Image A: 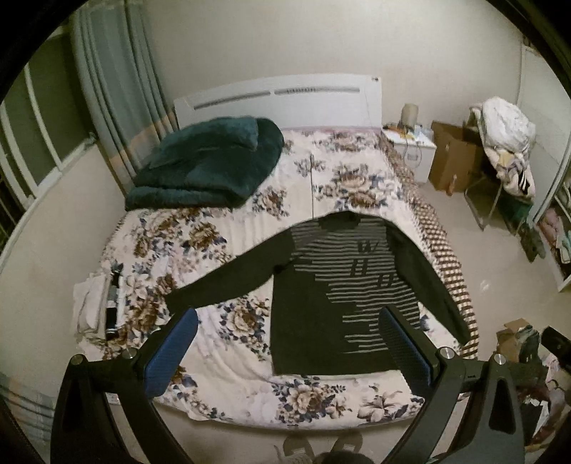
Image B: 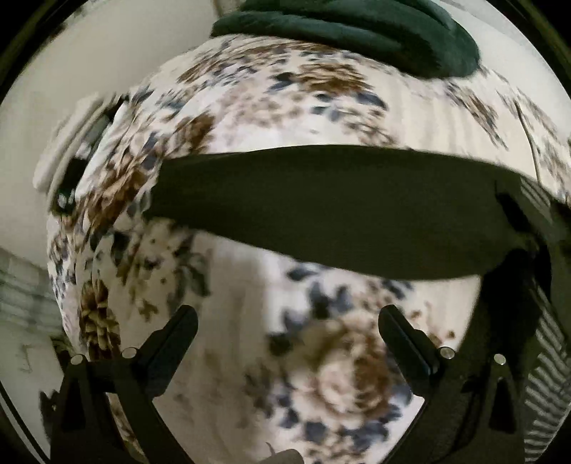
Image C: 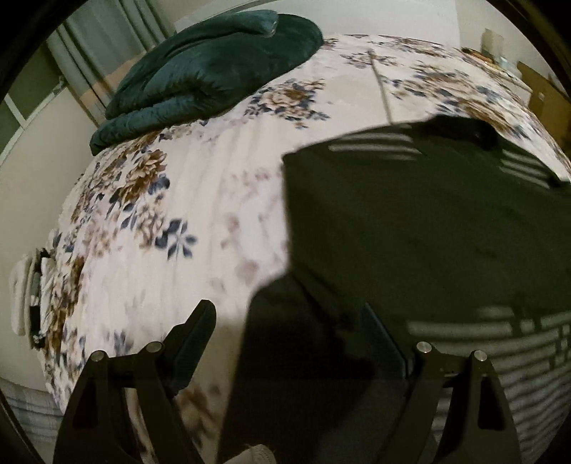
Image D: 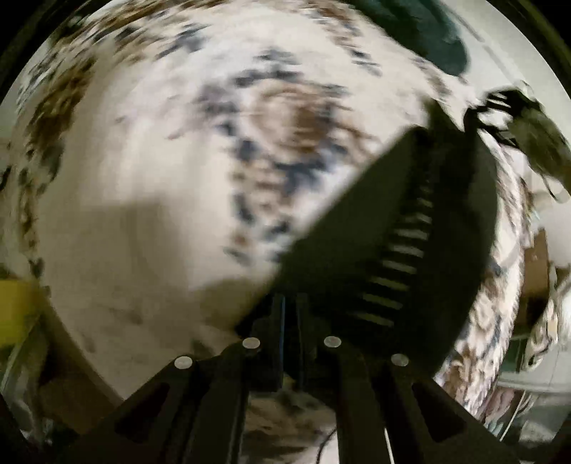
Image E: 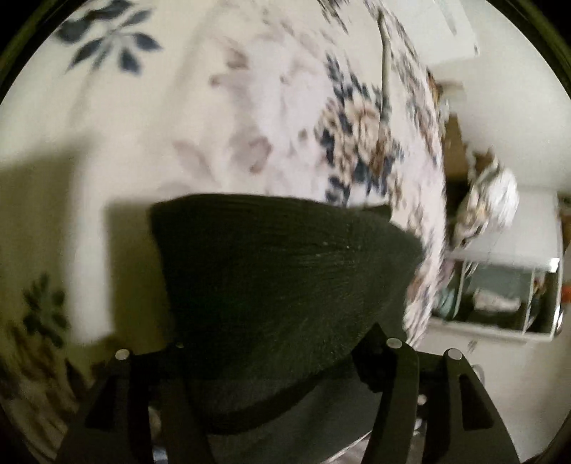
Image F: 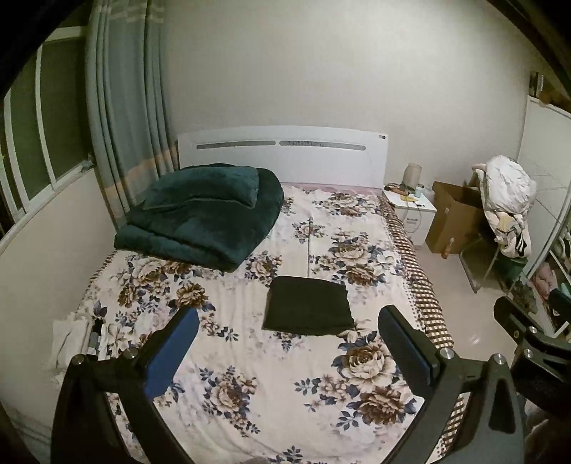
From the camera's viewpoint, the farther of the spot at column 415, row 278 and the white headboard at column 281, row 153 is the white headboard at column 281, row 153.
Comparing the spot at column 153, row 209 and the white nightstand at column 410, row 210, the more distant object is the white nightstand at column 410, row 210.
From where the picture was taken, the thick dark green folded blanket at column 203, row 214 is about 1.02 m away.
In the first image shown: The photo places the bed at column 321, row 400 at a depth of 0.49 m.
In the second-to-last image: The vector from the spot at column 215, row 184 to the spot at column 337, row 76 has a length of 0.19 m.
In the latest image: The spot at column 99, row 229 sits 1.05 m from the camera.
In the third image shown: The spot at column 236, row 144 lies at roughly 0.33 m from the camera.
